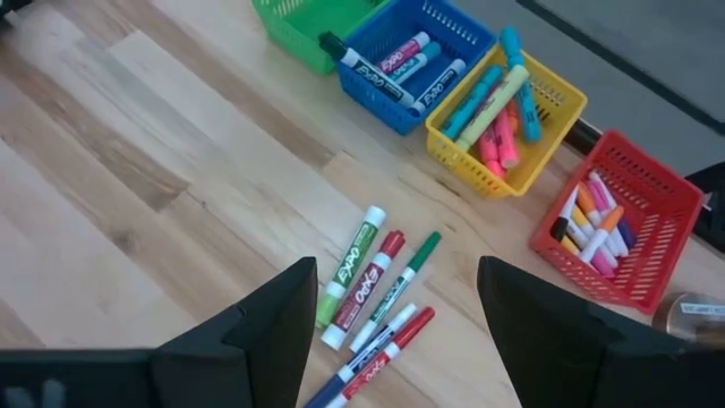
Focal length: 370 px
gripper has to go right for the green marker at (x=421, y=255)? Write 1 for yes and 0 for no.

1

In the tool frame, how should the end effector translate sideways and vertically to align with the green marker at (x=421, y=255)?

right by 44 millimetres; down by 112 millimetres

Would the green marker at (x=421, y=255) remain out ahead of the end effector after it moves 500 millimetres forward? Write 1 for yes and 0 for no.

0

